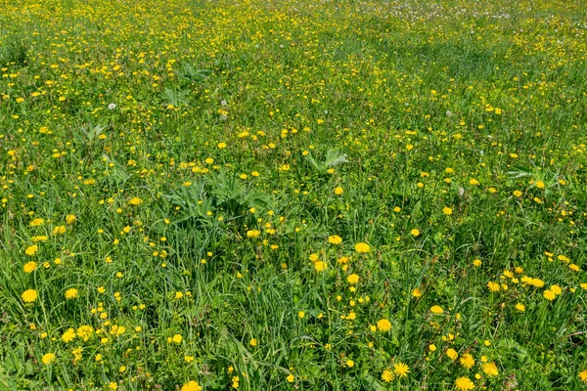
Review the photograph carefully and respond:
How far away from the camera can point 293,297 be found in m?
2.75

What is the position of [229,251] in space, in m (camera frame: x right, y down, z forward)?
(-0.49, 0.43, 3.15)

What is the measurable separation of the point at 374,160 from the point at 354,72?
9.40ft

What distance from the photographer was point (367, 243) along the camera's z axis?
3.20m

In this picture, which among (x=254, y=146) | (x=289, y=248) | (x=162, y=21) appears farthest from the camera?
(x=162, y=21)

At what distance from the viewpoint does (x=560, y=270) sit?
3045 millimetres

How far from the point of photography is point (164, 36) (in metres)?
8.12

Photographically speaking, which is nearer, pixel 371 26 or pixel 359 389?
pixel 359 389

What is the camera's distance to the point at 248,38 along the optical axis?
8375mm

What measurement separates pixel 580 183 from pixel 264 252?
11.2ft

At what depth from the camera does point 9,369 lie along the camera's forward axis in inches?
91.0

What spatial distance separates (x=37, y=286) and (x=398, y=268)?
250 centimetres

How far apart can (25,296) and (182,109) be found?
3400mm

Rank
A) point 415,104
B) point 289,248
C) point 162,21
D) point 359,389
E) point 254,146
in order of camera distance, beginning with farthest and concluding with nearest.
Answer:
point 162,21
point 415,104
point 254,146
point 289,248
point 359,389

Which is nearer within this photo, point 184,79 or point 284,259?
point 284,259

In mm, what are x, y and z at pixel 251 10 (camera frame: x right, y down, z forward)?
(-1112, -4956, 11133)

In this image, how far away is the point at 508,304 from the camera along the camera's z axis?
9.12 feet

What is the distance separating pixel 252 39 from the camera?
8.25m

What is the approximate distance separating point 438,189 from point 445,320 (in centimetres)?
172

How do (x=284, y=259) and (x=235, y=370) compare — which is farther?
(x=284, y=259)

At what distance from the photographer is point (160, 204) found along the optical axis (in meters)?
3.57

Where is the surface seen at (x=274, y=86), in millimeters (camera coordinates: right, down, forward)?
(-291, -1665, 6355)

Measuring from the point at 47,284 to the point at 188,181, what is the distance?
141 cm
